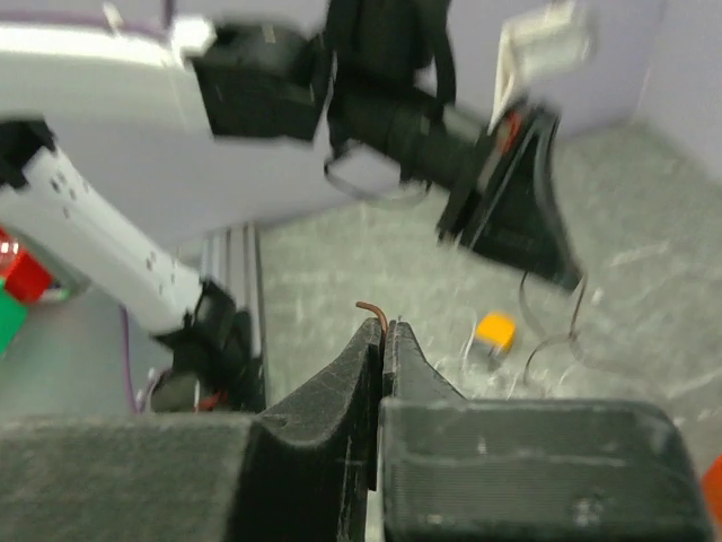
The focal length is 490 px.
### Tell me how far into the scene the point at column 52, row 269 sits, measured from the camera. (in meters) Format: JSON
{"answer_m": 0.759}

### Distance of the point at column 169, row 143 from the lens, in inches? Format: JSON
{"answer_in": 29.1}

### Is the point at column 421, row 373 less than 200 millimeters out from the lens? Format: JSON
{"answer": true}

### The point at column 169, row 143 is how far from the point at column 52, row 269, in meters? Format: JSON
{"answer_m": 0.253}

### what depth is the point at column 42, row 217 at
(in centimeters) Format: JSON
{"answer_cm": 42.3}

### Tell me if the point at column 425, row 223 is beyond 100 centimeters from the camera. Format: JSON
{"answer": false}

